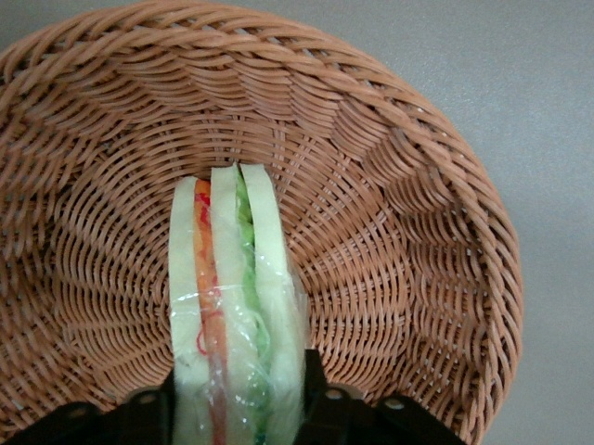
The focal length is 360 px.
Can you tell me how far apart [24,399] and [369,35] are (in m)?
0.276

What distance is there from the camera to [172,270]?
14.6cm

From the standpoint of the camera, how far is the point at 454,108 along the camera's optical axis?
185mm

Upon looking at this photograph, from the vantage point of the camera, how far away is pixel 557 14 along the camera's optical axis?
170 millimetres

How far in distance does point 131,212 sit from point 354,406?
153mm

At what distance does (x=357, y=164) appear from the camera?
18.5 centimetres

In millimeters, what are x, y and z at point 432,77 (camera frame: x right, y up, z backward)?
(67, 75, -180)

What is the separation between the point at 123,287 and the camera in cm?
21.0

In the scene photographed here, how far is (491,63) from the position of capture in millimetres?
177

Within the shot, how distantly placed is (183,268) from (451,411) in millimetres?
152

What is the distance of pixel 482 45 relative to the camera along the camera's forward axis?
0.175 metres

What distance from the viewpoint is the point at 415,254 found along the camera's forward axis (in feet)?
0.639

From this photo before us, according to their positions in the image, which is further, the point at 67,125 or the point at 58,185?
the point at 58,185

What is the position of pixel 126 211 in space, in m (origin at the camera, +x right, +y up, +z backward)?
(-0.094, 0.008, -0.196)

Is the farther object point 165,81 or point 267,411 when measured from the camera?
point 165,81

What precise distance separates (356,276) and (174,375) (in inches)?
4.22

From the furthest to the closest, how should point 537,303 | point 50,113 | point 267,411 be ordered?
1. point 537,303
2. point 50,113
3. point 267,411

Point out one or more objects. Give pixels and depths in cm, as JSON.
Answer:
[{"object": "basket", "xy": [408, 232], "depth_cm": 19.1}, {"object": "sandwich", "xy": [236, 306], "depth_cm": 13.4}]
